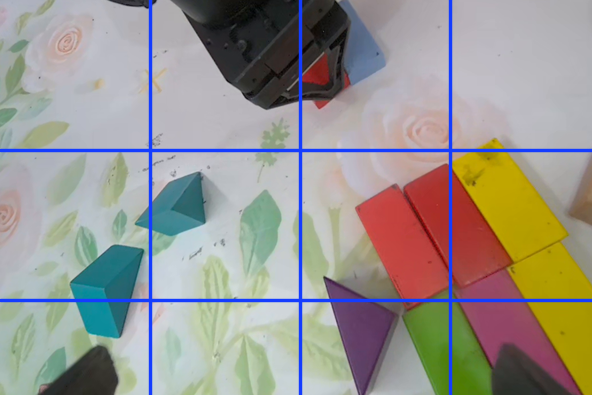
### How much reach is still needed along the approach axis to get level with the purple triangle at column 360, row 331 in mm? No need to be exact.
72

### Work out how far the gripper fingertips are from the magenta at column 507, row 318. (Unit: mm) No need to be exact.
141

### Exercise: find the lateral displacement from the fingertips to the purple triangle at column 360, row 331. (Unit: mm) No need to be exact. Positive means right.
29

